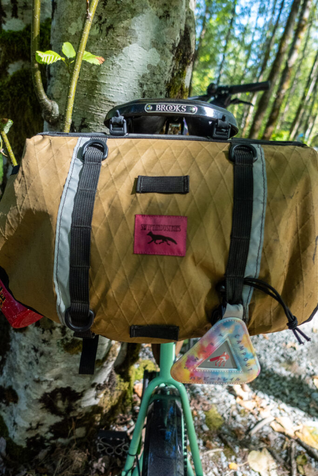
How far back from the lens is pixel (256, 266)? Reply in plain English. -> Roughly 0.368 m.
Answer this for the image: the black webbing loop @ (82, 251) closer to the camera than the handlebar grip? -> Yes.
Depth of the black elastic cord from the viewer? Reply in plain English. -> Estimated at 0.363 m.
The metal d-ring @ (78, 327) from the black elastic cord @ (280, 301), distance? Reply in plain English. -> Estimated: 0.206 m.
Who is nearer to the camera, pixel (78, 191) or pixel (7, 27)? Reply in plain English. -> It's pixel (78, 191).
